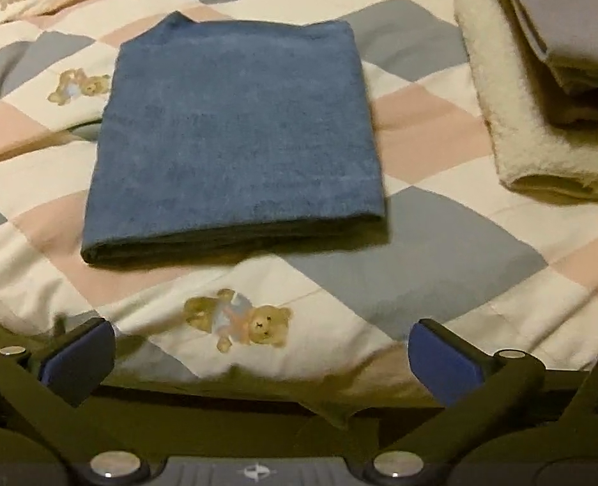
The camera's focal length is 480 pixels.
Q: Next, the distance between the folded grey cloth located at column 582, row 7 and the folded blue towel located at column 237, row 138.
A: approx 315 millimetres
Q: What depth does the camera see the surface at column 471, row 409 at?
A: The surface at column 471, row 409 sits about 74 millimetres away.
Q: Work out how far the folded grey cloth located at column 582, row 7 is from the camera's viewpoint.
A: Somewhere near 308 millimetres.
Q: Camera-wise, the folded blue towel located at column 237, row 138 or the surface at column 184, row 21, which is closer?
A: The folded blue towel located at column 237, row 138 is in front.
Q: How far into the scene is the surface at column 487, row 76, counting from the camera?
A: 406 millimetres from the camera.
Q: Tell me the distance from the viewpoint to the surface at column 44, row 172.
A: It's 405 millimetres away.
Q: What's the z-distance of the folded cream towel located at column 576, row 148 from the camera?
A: Looks like 346 millimetres.
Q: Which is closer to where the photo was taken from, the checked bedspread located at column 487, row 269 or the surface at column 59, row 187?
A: Closer: the checked bedspread located at column 487, row 269
